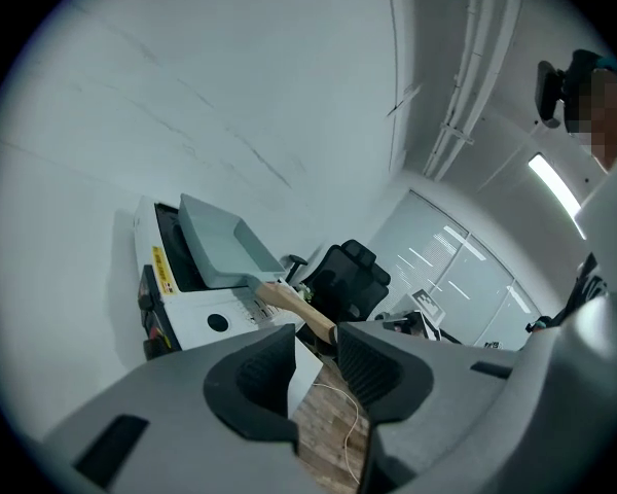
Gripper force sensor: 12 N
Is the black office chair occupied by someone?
No, nobody is sitting in the black office chair.
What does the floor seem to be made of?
Wood or wood-look planks
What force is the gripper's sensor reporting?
The gripper's force sensor reports 12 N.
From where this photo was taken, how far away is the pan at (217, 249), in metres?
roughly 0.28 metres
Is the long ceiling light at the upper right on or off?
On
